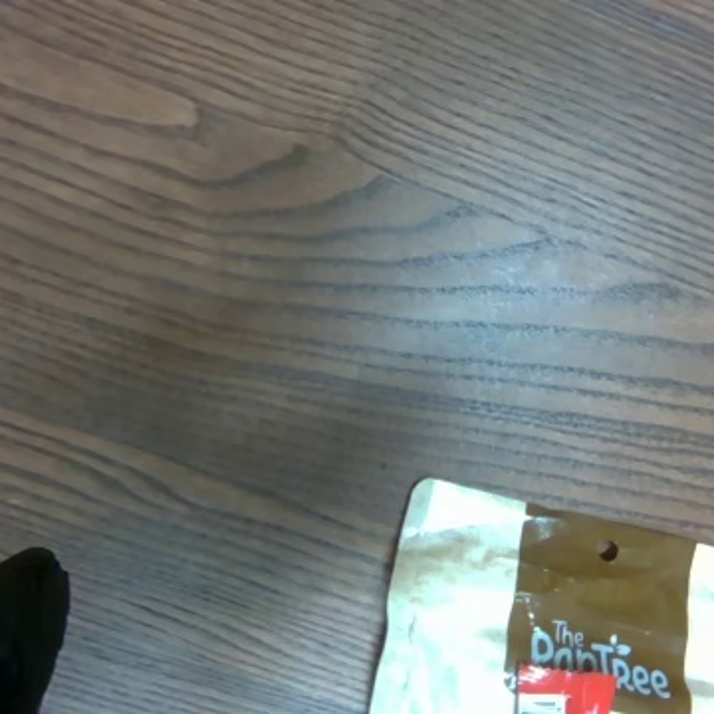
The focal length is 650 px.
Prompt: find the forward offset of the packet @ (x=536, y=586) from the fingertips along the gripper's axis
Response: Approximately 11.2 cm.

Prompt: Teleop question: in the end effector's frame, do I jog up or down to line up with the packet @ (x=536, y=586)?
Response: Down.

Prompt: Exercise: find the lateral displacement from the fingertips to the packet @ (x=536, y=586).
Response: Right by 5.3 cm.

